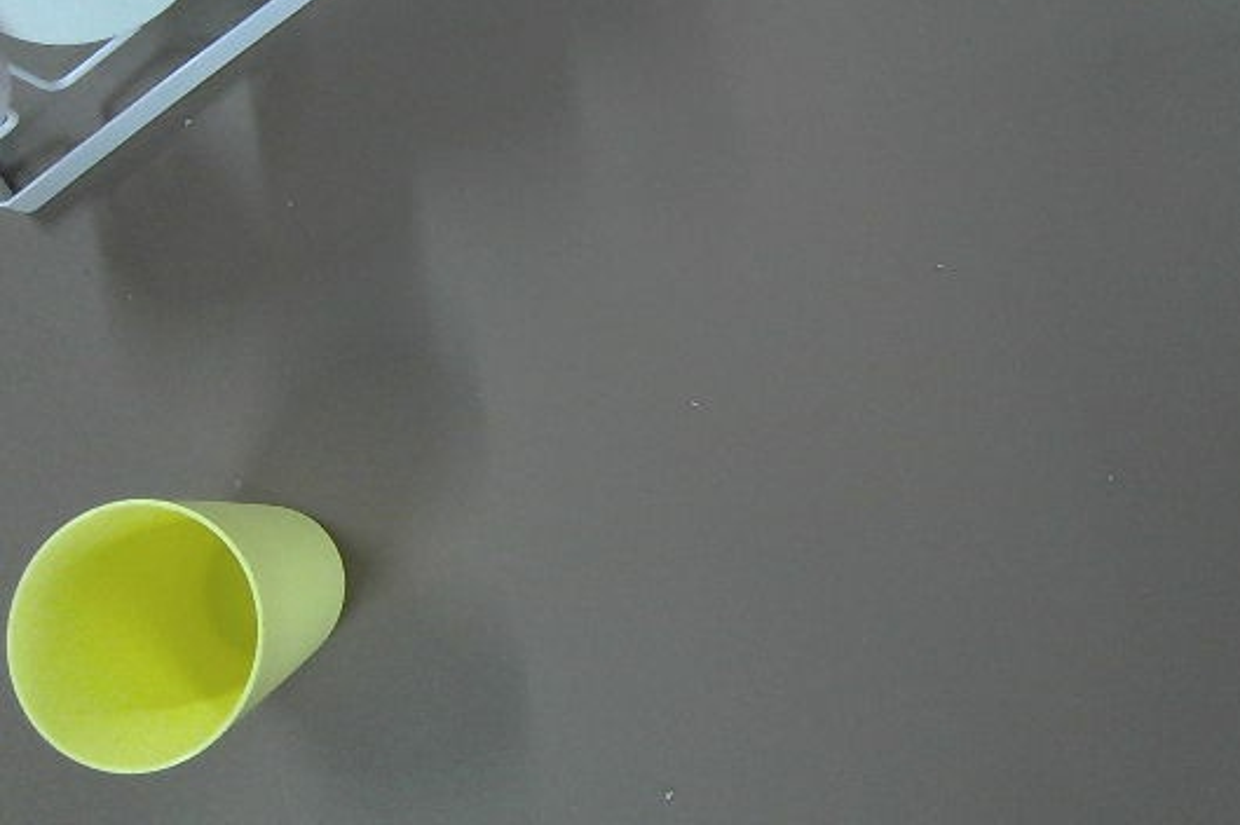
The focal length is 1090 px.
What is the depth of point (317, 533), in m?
0.382
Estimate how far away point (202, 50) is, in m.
0.417
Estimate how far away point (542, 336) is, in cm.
39.8
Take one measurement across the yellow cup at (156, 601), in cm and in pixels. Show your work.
Real size ≈ 7.6 cm
Edge pixels: (83, 517), (252, 711)
Size in pixels = sqrt((252 - 83)^2 + (711 - 517)^2) = 257 px
